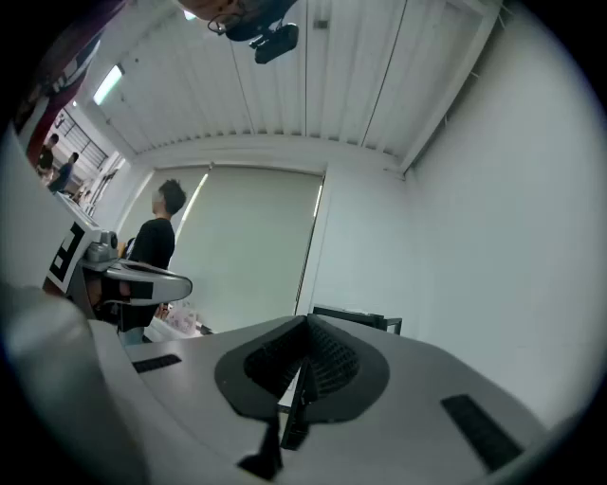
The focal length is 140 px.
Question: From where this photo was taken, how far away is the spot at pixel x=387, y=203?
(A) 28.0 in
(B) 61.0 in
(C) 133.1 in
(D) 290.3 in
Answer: B

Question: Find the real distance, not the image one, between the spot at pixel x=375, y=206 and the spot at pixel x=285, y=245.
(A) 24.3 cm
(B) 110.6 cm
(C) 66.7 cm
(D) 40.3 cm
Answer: B

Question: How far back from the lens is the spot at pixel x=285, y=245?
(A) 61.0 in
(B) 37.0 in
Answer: A

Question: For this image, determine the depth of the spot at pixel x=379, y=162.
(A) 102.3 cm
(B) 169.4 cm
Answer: B

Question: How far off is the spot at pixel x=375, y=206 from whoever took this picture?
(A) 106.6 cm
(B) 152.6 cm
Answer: B

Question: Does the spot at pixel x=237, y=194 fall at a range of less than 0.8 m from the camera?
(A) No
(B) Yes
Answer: A

